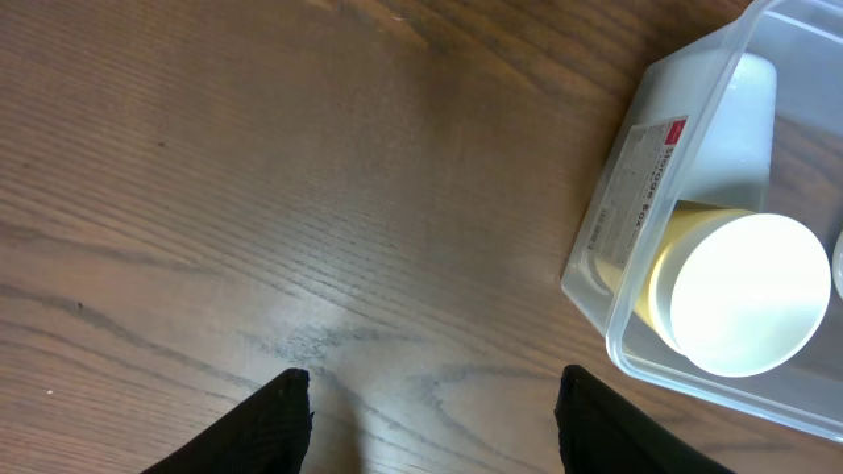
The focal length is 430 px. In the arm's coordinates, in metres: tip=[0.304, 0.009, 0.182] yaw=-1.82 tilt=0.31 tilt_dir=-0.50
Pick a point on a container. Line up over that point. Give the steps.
Container: pixel (785, 32)
Going straight down, the gripper lands at: (400, 241)
Error right in the image ≈ 0.179 m
Error up in the image ≈ 0.115 m
Image right, in the arm's axes = (cos(yaw), sin(yaw)) = (cos(-1.82), sin(-1.82)) = (-0.247, -0.969)
Image up, in the arm's axes = (-sin(yaw), cos(yaw)) = (0.969, -0.247)
Move = error right * image right + error up * image up = 0.179 * (-0.247, -0.969) + 0.115 * (0.969, -0.247) = (0.067, -0.202) m
New position = tip + move = (0.304, 0.009) + (0.067, -0.202) = (0.371, -0.193) m
Length of the move = sqrt(0.067^2 + (-0.202)^2) = 0.213 m
Lined up before the move (within 0.02 m)? 0.213 >= 0.02, so no
